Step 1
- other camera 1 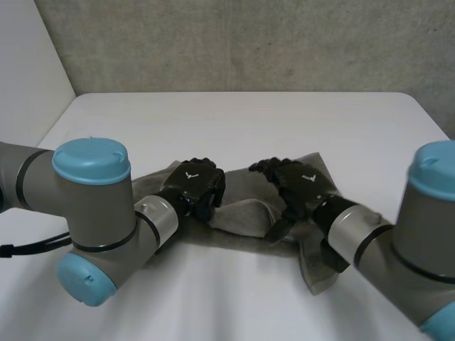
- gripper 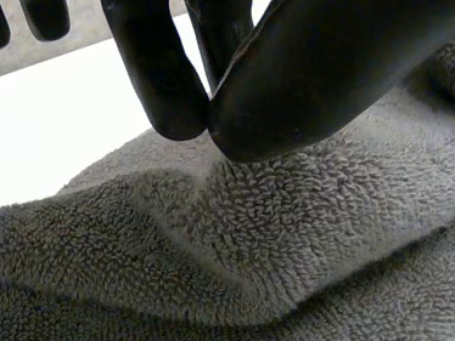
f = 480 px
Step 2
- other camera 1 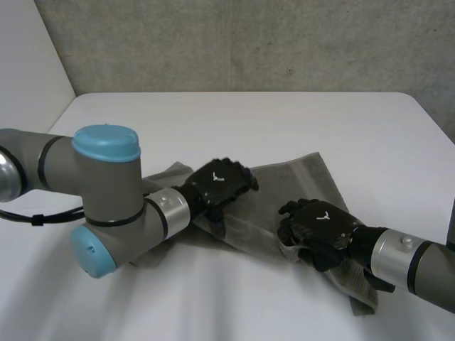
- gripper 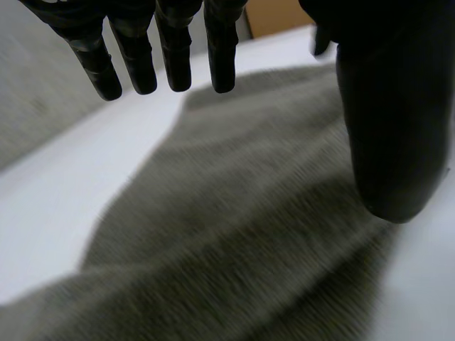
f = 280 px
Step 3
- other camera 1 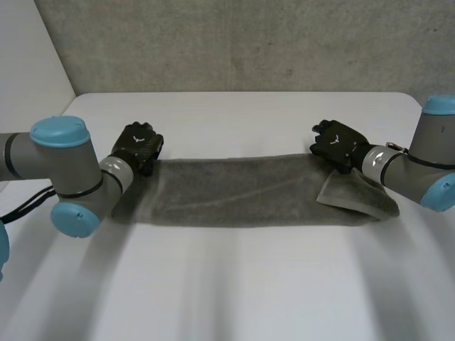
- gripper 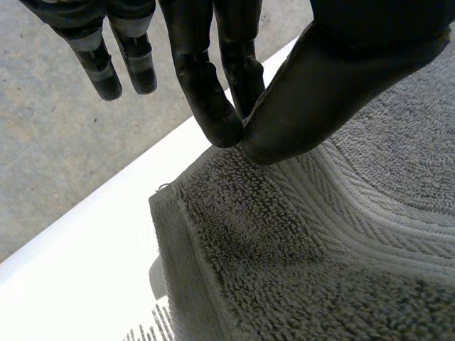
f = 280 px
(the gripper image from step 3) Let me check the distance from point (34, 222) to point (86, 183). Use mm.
110 mm
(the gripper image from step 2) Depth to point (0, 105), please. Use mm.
530 mm
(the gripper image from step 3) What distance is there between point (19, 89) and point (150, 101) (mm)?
209 mm
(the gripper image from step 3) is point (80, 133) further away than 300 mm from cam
yes
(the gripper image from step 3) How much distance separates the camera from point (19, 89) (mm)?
445 mm
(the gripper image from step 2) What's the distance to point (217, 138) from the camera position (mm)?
283 mm
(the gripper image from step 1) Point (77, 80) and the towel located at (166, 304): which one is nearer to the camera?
the towel located at (166, 304)
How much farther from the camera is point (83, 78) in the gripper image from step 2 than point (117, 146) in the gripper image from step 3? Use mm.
132 mm
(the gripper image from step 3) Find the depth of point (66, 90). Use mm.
475 mm
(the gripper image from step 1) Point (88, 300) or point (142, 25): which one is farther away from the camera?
point (88, 300)
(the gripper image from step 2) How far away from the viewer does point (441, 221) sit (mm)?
143 mm
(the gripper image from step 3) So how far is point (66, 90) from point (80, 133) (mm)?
75 mm
